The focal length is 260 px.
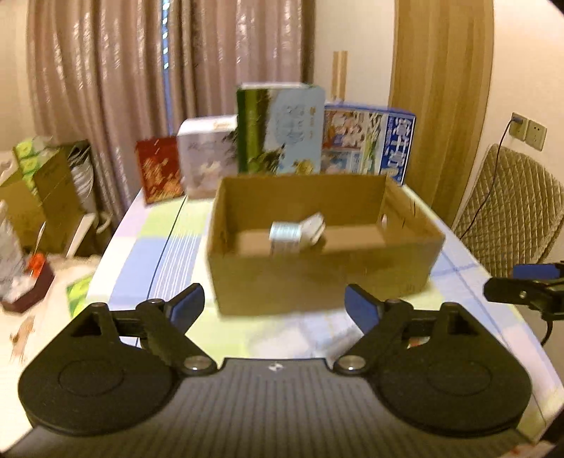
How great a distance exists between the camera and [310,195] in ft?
1.659

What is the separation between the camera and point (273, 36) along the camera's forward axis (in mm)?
1220

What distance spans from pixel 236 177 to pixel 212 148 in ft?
0.518

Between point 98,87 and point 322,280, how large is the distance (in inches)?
63.05

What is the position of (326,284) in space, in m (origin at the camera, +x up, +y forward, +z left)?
(-0.084, 0.344, -0.071)

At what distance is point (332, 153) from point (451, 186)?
0.647 metres

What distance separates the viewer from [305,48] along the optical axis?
126.1 centimetres

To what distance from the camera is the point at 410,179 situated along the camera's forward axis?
859 millimetres

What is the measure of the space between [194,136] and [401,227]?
47.8 centimetres

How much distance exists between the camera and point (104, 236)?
4.581 ft

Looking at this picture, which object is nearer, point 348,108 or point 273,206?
point 273,206

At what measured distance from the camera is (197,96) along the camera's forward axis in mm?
1328

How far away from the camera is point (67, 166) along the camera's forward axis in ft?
3.330

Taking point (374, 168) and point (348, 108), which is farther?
point (374, 168)

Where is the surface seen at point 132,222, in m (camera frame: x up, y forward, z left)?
(0.002, 0.566, 0.341)

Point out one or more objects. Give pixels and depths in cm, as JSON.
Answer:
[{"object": "bench", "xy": [148, 246], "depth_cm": 49.9}, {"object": "cardboard box", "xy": [317, 278], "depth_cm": 33.3}]

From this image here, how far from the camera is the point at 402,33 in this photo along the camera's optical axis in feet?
1.844

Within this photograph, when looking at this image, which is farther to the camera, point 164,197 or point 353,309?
point 164,197
